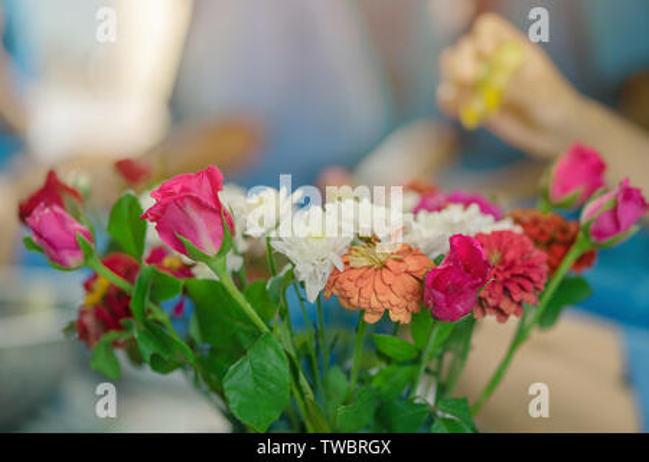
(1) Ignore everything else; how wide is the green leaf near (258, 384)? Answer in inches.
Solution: approximately 1.6 in
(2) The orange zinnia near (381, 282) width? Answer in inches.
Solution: approximately 2.3 in
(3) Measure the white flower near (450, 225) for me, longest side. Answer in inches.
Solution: approximately 2.7 in
